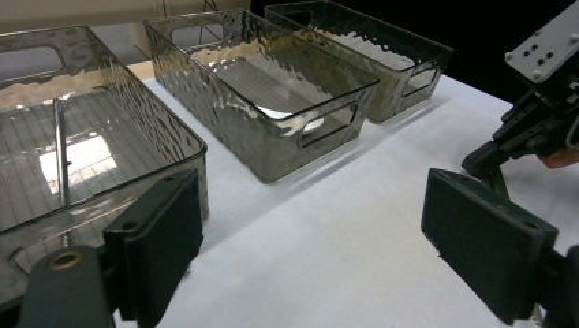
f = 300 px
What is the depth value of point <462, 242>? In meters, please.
0.078 m.

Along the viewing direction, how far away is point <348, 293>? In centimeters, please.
21.9 cm.

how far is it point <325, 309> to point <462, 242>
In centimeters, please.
15.4 cm.

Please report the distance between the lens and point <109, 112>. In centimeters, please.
33.9 cm.

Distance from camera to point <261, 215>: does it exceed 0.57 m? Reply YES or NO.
NO.

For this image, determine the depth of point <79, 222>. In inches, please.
6.5 in.

